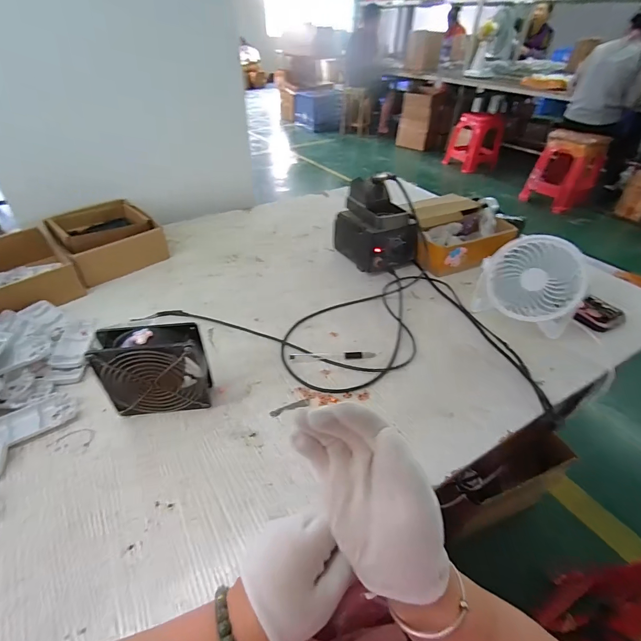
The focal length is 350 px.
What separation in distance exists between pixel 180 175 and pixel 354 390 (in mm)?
1022

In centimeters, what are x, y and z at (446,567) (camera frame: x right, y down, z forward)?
(8.8, 17.5, 25.2)

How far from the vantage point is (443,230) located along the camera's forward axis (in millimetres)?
747

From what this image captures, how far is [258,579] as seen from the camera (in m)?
0.259

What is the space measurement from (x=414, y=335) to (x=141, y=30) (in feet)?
3.599

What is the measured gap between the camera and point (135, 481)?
387 millimetres

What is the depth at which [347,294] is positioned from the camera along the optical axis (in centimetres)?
65.8

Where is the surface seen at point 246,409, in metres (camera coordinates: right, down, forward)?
(-0.101, 0.119, 0.467)

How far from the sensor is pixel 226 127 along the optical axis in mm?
1173

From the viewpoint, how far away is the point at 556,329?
1.888 feet

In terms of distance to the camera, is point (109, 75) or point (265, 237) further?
point (109, 75)

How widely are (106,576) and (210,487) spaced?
0.117 metres

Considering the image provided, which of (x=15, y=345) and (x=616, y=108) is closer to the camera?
(x=15, y=345)

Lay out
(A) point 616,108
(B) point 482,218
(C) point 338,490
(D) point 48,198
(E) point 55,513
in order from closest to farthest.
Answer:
(C) point 338,490, (E) point 55,513, (B) point 482,218, (D) point 48,198, (A) point 616,108

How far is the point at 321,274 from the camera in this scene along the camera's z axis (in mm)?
711

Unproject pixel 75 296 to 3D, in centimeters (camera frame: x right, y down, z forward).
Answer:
(-45.1, -4.4, 62.9)

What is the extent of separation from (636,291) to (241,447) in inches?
29.30

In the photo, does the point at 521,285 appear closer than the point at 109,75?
Yes

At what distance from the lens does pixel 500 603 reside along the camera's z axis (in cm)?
30.2

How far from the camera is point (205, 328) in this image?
58.0 cm

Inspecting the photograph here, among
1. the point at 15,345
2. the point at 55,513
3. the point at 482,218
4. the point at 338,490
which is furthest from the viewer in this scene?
the point at 482,218

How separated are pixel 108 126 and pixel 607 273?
1278 millimetres

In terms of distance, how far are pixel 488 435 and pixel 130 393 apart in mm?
444
